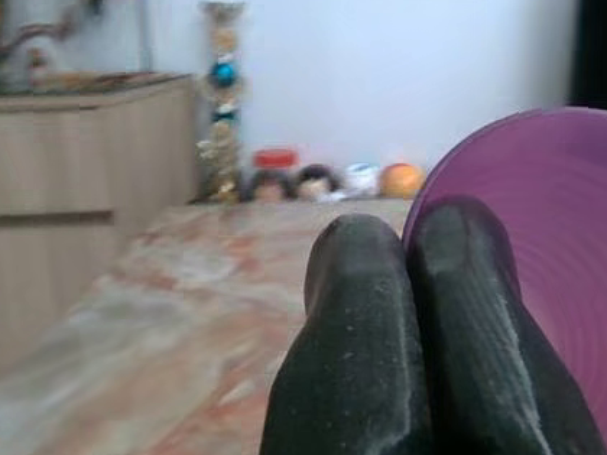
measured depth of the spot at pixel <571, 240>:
136mm
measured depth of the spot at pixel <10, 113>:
857mm
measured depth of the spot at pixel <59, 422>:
389mm
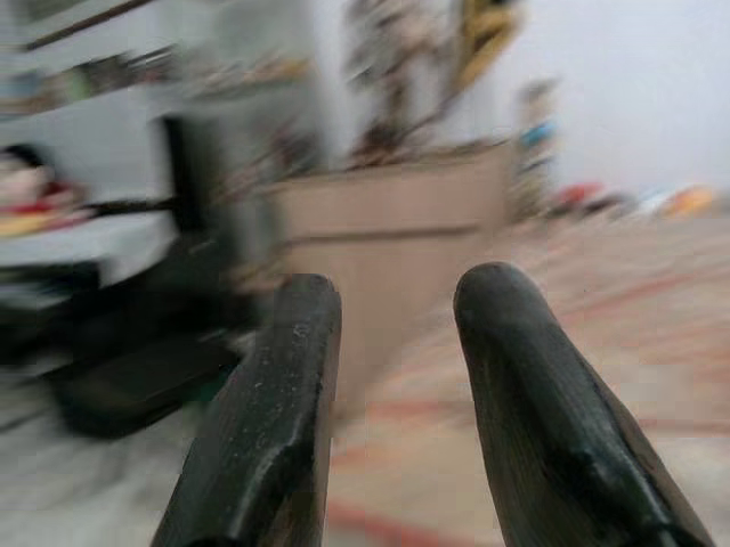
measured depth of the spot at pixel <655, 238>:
965mm
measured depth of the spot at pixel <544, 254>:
942mm
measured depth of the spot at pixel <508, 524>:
78mm
